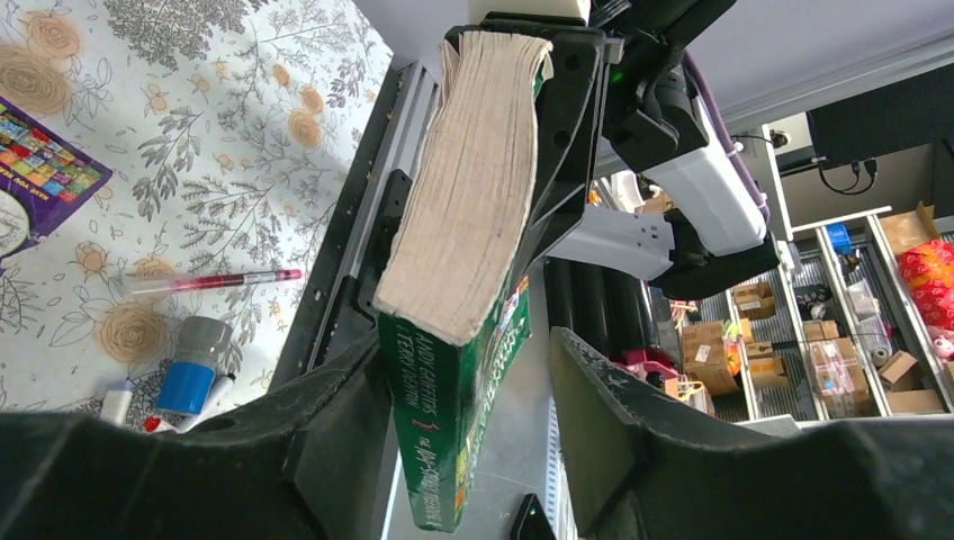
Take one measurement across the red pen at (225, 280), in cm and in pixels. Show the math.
Physical size ≈ 13.8 cm
Edges: (127, 287), (300, 276)
Size in the image = √((300 − 127)² + (287 − 276)²) = 173 px
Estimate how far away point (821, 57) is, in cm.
65.4
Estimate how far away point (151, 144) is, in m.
0.359
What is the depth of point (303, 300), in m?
0.454
